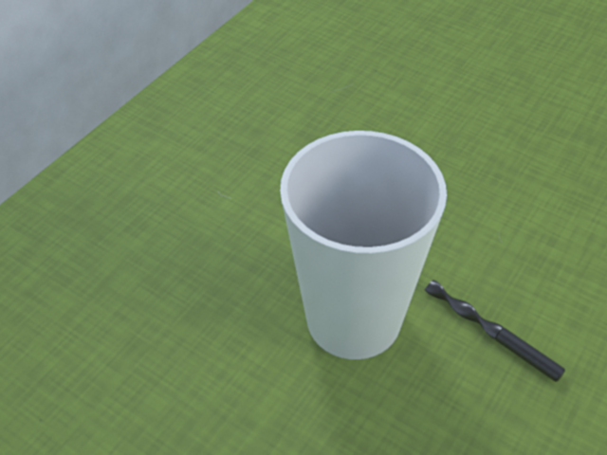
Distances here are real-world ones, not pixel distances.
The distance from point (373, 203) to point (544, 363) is 12 cm.
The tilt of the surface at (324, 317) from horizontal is 84°.
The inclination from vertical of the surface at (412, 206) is 6°.
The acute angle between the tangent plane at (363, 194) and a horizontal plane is 84°.
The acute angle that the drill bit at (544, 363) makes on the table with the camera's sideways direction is 43°.
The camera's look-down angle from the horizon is 50°.
